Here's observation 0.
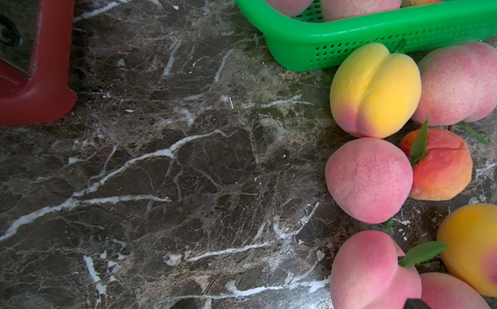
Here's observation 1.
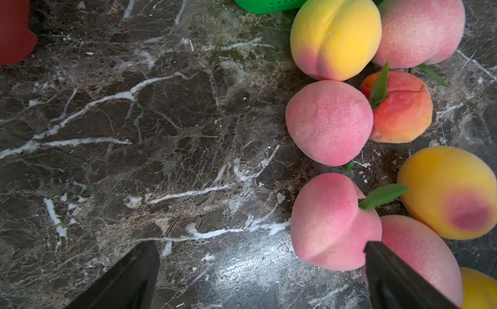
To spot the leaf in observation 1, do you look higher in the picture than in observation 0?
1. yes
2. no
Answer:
1
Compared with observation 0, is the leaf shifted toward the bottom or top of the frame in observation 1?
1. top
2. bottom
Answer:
1
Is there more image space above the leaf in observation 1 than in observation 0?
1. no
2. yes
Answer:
1
